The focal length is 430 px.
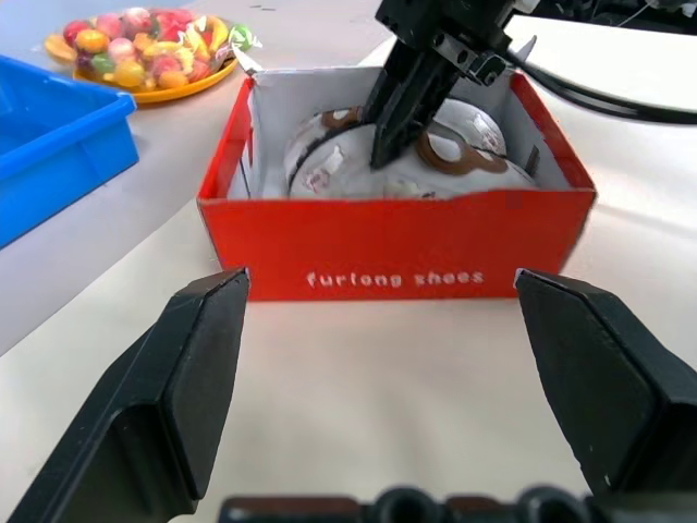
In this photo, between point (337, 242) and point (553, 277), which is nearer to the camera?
point (553, 277)

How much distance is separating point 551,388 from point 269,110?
0.942 feet

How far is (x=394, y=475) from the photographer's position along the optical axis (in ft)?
0.592

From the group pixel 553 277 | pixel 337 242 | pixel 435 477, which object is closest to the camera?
pixel 553 277

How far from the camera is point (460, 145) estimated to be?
24.8 cm

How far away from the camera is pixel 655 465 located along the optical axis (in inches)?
2.49

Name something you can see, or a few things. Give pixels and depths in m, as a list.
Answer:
- shoes (328, 165): 0.255 m
- box (398, 246): 0.222 m

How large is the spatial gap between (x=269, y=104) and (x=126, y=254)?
14.7cm

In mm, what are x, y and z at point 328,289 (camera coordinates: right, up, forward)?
(-11, -15, 244)

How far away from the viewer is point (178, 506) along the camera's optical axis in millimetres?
67

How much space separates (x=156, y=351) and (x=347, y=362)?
163 mm

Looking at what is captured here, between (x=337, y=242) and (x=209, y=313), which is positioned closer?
(x=209, y=313)

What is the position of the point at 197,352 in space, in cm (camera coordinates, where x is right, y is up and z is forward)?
(-2.4, -1.4, 6.8)

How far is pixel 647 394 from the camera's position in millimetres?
61

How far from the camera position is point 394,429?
0.195 m

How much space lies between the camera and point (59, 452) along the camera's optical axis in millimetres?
54

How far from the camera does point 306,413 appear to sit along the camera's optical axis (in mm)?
201

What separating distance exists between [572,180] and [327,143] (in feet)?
0.459
